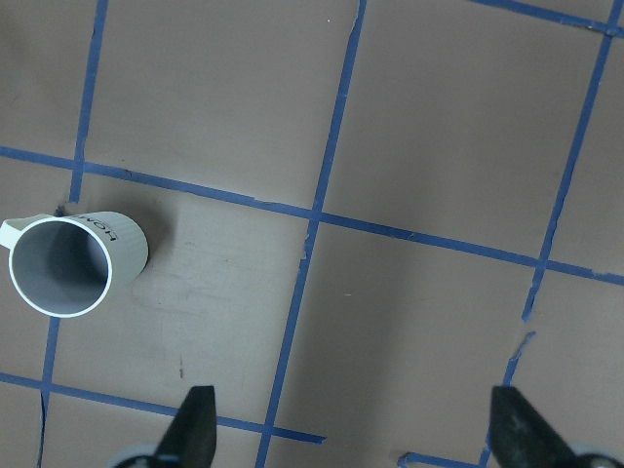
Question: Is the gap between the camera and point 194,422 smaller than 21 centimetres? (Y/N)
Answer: Y

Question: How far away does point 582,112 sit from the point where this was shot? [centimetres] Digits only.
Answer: 44.7

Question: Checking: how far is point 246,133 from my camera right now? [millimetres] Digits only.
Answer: 447

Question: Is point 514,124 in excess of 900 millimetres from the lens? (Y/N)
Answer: N

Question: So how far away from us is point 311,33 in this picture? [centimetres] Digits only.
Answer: 43.4

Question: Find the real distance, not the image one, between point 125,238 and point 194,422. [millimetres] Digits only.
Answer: 326

